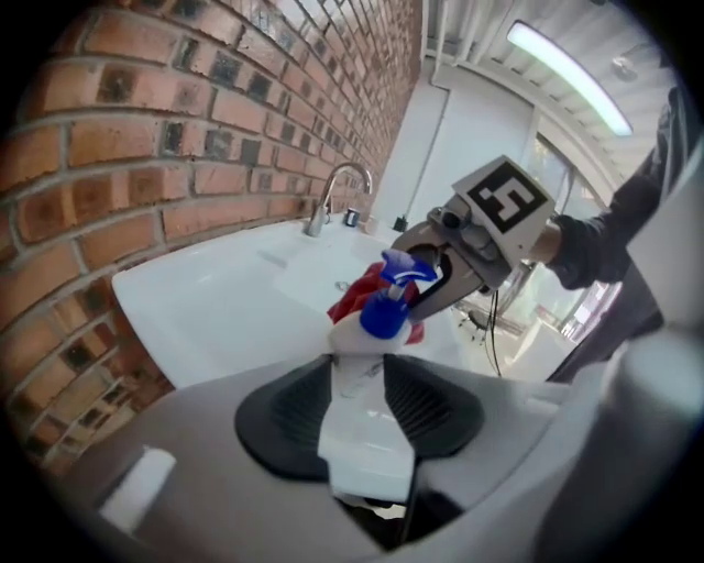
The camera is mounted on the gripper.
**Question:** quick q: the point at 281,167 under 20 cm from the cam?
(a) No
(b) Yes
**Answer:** a

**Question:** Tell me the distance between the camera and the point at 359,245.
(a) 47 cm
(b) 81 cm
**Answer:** b

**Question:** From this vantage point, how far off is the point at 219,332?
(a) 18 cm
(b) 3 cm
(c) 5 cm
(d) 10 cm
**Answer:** a

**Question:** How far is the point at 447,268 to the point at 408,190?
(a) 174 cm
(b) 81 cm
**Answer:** a

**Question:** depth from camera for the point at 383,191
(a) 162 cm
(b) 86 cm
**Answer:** a

